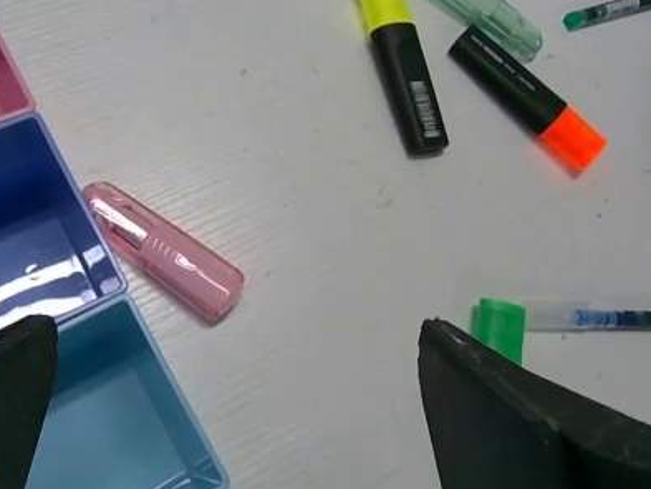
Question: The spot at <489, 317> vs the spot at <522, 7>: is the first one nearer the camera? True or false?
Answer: true

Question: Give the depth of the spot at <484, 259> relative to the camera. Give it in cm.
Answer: 36.1 centimeters

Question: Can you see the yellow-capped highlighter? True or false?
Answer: true

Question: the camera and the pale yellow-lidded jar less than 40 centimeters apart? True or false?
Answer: no pale yellow-lidded jar visible

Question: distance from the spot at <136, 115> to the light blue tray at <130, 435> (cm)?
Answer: 15.2 centimeters

